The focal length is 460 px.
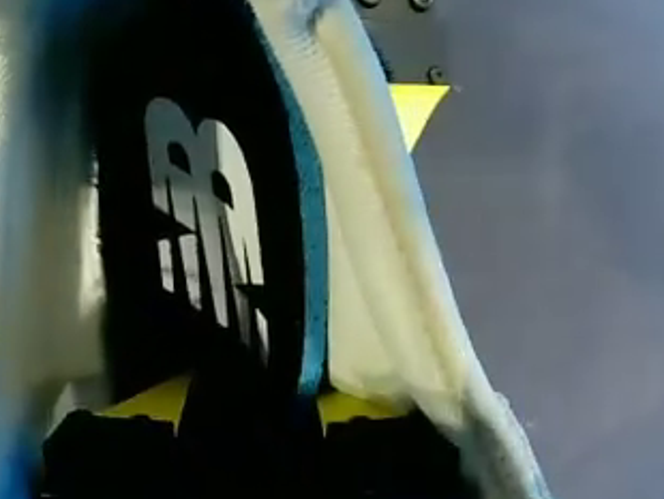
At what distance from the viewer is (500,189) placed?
155 millimetres

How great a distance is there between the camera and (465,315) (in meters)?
0.155

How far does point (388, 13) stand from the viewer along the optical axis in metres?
0.081

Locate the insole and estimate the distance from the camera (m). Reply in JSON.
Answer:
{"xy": [204, 219], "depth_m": 0.100}

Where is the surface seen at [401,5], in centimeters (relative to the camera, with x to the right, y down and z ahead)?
(1.6, -4.8, 8.1)

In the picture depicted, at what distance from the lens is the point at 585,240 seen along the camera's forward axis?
165mm

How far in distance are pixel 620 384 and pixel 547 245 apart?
0.288 ft

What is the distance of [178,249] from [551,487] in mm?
194

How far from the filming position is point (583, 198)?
16.4cm

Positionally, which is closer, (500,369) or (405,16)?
(405,16)

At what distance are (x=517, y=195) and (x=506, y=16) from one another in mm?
71

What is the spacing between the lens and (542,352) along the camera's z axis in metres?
0.164

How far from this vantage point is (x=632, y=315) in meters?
0.176

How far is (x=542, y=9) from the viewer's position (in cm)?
15.7

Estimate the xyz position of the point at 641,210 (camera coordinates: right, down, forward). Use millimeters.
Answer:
(145, -12, 173)

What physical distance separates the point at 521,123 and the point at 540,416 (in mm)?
117

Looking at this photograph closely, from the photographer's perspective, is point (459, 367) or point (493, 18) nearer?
point (459, 367)

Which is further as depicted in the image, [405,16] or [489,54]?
[489,54]
